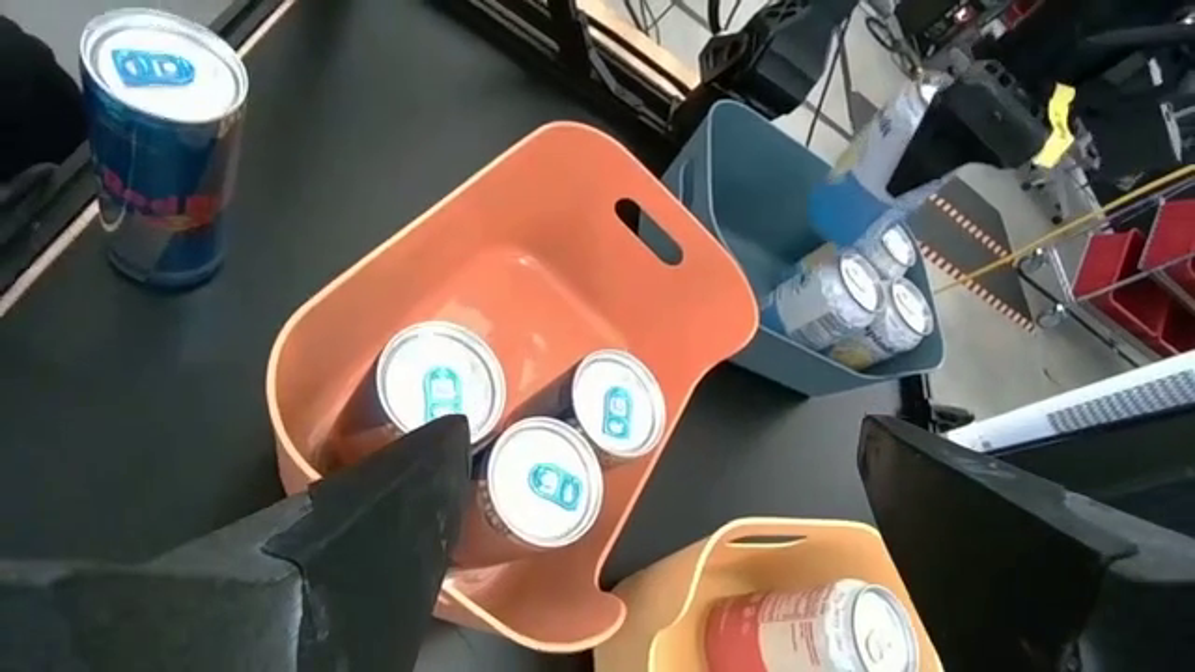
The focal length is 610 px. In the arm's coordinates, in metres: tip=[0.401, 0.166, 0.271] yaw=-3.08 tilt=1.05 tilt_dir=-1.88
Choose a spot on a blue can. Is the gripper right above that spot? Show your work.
Blue can: at (163, 73)
Going straight down, the gripper lands at: (338, 627)
Offset right in the picture ≈ -0.132 m
Offset up in the picture ≈ 0.166 m
Picture right, in the arm's axes = (cos(yaw), sin(yaw)) = (cos(-3.08), sin(-3.08)) = (-0.998, -0.062)
Picture up, in the arm's axes = (-sin(yaw), cos(yaw)) = (0.062, -0.998)
Move = offset right * picture right + offset up * picture up = -0.132 * (-0.998, -0.062) + 0.166 * (0.062, -0.998) = (0.142, -0.157) m
Target = tip + move = (0.401, 0.166) + (0.142, -0.157) = (0.543, 0.009) m
Distance to move = sqrt(0.142^2 + (-0.157)^2) = 0.212 m
Lined up (within 0.02 m)? 0.212 >= 0.02, so no
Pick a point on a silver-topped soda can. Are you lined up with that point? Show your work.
Silver-topped soda can: at (533, 512)
Going straight down, the gripper lands at: (338, 627)
Offset right in the picture ≈ 0.038 m
Offset up in the picture ≈ 0.029 m
Picture right, in the arm's axes = (cos(yaw), sin(yaw)) = (cos(-3.08), sin(-3.08)) = (-0.998, -0.062)
Picture up, in the arm's axes = (-sin(yaw), cos(yaw)) = (0.062, -0.998)
Move = offset right * picture right + offset up * picture up = 0.038 * (-0.998, -0.062) + 0.029 * (0.062, -0.998) = (-0.036, -0.031) m
Target = tip + move = (0.401, 0.166) + (-0.036, -0.031) = (0.365, 0.135) m
Distance to move = sqrt((-0.036)^2 + (-0.031)^2) = 0.048 m
Lined up (within 0.02 m)? 0.048 >= 0.02, so no
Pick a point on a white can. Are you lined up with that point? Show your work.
White can: at (831, 628)
Going straight down, the gripper lands at: (338, 627)
Offset right in the picture ≈ 0.235 m
Offset up in the picture ≈ 0.005 m
Picture right, in the arm's axes = (cos(yaw), sin(yaw)) = (cos(-3.08), sin(-3.08)) = (-0.998, -0.062)
Picture up, in the arm's axes = (-sin(yaw), cos(yaw)) = (0.062, -0.998)
Move = offset right * picture right + offset up * picture up = 0.235 * (-0.998, -0.062) + 0.005 * (0.062, -0.998) = (-0.234, -0.020) m
Target = tip + move = (0.401, 0.166) + (-0.234, -0.020) = (0.167, 0.146) m
Distance to move = sqrt((-0.234)^2 + (-0.020)^2) = 0.235 m
Lined up (within 0.02 m)? 0.235 >= 0.02, so no
